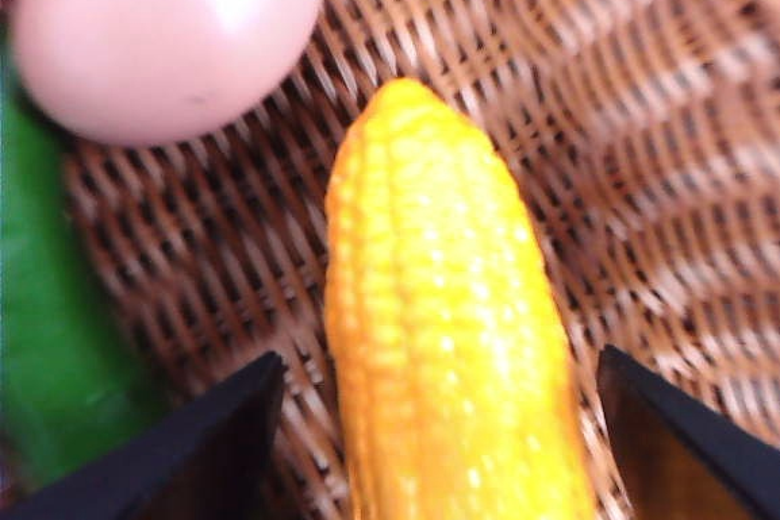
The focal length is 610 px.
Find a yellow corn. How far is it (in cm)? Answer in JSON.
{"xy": [446, 341], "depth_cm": 10.4}
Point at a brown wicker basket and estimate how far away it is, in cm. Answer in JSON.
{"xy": [676, 137], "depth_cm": 13.2}
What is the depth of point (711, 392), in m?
0.151
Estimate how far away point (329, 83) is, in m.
0.148
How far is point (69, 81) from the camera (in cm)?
11.1
